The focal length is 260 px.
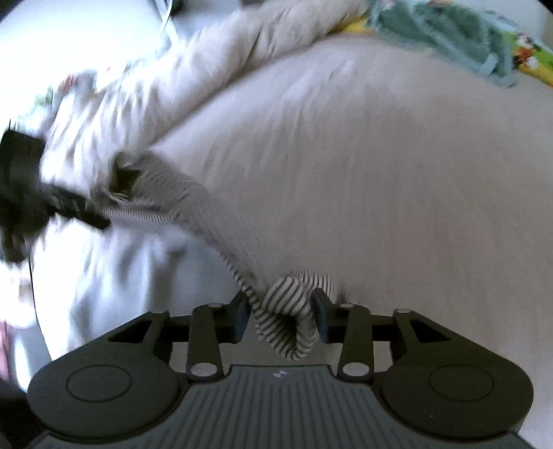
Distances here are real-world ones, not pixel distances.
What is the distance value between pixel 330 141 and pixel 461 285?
0.925 feet

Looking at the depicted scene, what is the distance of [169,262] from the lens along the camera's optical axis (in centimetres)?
33.8

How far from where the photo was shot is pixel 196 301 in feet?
0.962

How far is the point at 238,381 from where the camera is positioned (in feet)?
0.182

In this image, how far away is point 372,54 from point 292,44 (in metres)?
0.257

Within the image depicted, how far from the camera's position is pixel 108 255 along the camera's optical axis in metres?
0.380

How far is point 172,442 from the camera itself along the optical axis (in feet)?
0.113

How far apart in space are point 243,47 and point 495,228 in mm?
733

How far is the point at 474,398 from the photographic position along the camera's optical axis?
3.9 cm

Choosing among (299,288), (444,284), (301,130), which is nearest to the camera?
(299,288)

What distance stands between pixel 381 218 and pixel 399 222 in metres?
0.023

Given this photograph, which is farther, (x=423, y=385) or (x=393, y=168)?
(x=393, y=168)

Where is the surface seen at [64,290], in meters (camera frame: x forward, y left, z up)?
(0.366, 0.431, -0.106)

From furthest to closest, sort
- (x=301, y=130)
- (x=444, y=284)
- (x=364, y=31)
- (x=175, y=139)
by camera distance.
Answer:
1. (x=364, y=31)
2. (x=175, y=139)
3. (x=301, y=130)
4. (x=444, y=284)

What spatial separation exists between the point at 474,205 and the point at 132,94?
73.6 centimetres

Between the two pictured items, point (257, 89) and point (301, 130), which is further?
point (257, 89)

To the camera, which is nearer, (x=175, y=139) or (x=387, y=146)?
(x=387, y=146)

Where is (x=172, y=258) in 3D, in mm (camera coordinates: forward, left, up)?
(340, 154, -31)

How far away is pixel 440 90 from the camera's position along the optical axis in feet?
1.326

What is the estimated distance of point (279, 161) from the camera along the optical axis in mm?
389

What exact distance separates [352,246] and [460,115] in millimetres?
347

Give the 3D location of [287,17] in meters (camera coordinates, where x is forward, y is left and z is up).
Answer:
(0.635, -0.017, 0.739)

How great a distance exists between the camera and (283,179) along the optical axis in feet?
1.195
